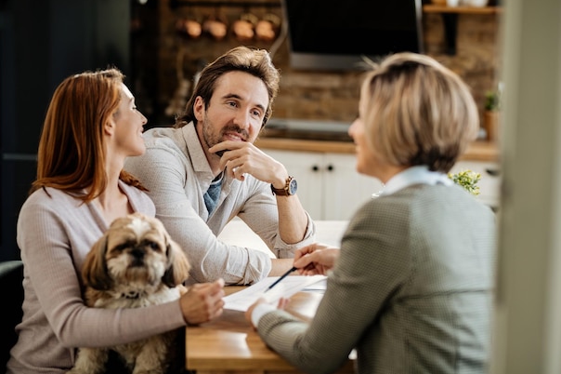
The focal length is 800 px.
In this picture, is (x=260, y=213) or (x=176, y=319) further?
(x=260, y=213)

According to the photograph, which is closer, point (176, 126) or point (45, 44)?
point (176, 126)

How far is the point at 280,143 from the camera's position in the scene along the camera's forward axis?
457 centimetres

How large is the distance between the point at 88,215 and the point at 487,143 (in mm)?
3470

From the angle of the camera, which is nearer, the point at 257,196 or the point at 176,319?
the point at 176,319

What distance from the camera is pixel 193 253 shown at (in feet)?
6.57

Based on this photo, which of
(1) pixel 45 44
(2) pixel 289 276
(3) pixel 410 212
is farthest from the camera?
(1) pixel 45 44

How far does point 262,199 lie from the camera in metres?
2.47

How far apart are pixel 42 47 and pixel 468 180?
8.82 feet

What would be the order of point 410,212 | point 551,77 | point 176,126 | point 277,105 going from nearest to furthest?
point 551,77 < point 410,212 < point 176,126 < point 277,105

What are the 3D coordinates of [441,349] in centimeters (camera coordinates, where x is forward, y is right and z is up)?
(137, 28, -28)

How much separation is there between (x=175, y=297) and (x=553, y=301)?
919 mm

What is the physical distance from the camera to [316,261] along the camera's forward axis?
6.56 ft

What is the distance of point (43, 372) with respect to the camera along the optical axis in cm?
174

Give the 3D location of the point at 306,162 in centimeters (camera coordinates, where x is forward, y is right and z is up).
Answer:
(456, 15, 14)

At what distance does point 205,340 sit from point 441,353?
1.52ft

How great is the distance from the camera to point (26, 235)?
5.40 feet

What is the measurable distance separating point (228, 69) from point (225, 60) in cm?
3

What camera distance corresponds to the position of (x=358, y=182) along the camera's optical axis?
453 cm

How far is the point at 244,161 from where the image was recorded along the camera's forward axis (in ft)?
7.16

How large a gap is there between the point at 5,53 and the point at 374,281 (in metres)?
3.28

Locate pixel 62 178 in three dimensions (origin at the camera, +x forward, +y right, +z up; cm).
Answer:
(174, -47, 2)

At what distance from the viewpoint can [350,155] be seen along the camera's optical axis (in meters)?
4.52
